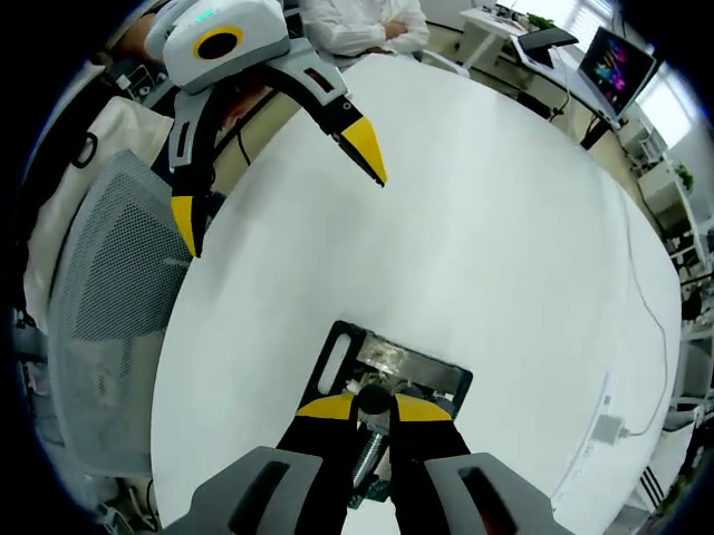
the spot at column 528, row 128 depth: 28.0 cm.
the dark round stopper near column 374, row 397 depth value: 11.9 cm.
distance the dark round stopper near column 374, row 397 to the spot at column 385, row 264: 12.7 cm.
camera-to-spot at column 424, row 283 distance: 21.4 cm.
